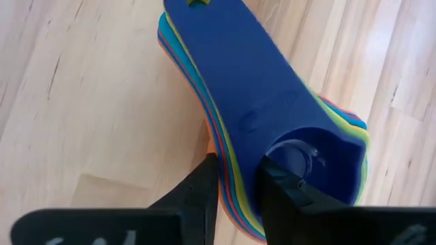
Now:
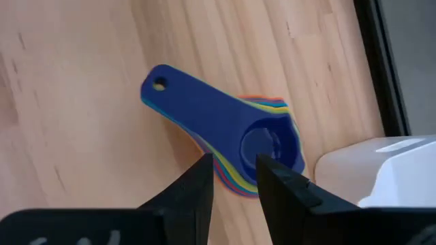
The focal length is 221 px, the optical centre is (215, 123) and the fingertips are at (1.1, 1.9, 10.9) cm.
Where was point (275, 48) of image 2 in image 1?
[370, 104]
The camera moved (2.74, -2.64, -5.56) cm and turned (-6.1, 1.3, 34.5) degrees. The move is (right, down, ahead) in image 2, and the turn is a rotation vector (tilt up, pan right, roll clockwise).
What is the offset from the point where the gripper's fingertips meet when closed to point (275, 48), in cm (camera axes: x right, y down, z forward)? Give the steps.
In image 1: (370, 104)
Lens distortion: small
Corrected for the turn = (370, 104) rotated by (6.1, -1.3, -34.5) degrees = (323, -4)
Shift in y = -4 − 48 = -52 px
Pixels from centre = -4 − 123 = -127 px
Depth = (focal length × move down − pixels from centre × move ahead) ÷ shift = (221 × (-2.64) − (-127) × (-5.56)) ÷ (-52) = (-583.44 − 706.12) ÷ (-52) = -1289.56 ÷ (-52) = 24.8 cm
Right of the camera = (x − centre x) × depth ÷ focal length = (275 − 215) × 24.8 ÷ 221 = 6.7 cm
Down from the camera = (y − centre y) × depth ÷ focal length = (48 − 123) × 24.8 ÷ 221 = -8.4 cm
Offset = (right, down, depth) − fingertips = (6.7, -8.4, 24.8) − (1.1, 1.9, 10.9) = (5.6, -10.3, 13.9) cm
Between the fingers? no
